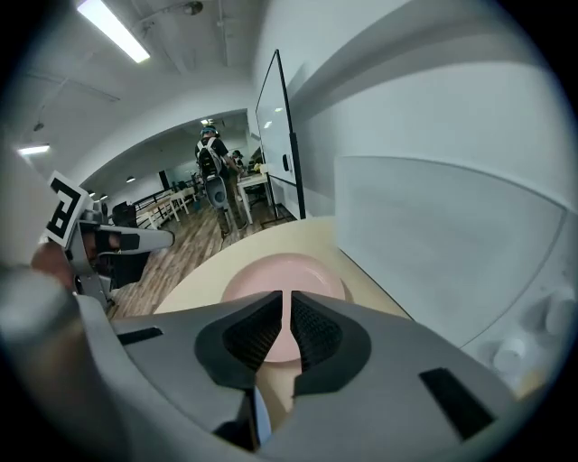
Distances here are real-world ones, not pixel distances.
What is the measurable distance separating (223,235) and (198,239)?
55.3 cm

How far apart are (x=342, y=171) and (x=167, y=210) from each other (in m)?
5.24

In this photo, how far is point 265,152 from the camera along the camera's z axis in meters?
1.54

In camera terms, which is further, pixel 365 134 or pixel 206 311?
pixel 365 134

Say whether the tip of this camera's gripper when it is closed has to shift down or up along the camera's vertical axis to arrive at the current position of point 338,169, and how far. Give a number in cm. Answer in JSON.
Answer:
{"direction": "up", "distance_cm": 17.5}

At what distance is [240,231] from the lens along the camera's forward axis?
2.19m

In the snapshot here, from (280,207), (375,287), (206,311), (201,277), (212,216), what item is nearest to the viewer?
(206,311)

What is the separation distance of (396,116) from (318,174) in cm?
77.9

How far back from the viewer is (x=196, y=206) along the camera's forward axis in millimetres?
3878

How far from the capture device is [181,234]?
249.0 centimetres

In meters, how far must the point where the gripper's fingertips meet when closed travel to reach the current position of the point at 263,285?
0.23

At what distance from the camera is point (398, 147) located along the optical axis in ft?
1.37

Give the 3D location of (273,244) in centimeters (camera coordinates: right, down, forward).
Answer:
(-4.6, 6.5, 46.2)

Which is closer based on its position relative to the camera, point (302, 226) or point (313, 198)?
point (302, 226)

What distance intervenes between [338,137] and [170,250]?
9.421 feet

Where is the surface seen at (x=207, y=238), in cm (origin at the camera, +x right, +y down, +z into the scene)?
(-136.3, 21.8, 215.2)

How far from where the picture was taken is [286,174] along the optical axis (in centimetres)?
96.8

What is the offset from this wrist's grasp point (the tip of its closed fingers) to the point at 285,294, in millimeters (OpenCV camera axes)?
(5, 99, 176)

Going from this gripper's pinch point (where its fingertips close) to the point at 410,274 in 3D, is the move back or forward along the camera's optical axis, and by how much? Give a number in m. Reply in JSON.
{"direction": "forward", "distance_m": 0.053}

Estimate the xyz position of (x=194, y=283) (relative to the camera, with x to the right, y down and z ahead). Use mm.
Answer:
(-270, 170, 339)

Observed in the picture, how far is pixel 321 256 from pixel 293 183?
61.9 cm

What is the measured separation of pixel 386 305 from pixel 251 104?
10.323 ft

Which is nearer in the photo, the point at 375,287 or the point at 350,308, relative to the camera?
the point at 350,308

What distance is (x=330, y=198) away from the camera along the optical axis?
1.05 m

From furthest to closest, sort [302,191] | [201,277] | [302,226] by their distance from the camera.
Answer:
[302,191] → [302,226] → [201,277]

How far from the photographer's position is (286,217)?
89.55 inches

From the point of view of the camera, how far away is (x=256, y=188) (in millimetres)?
3045
